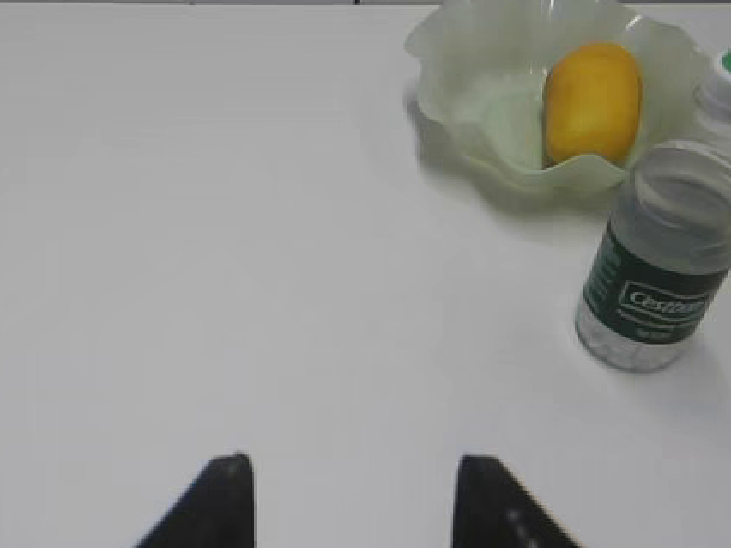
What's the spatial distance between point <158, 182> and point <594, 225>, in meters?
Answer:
0.272 meters
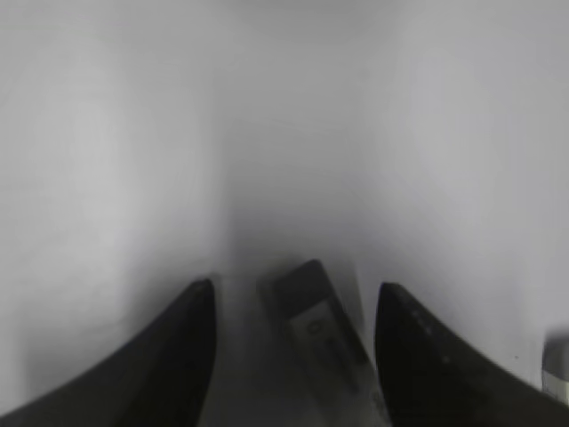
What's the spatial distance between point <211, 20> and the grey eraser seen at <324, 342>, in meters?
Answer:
0.093 meters
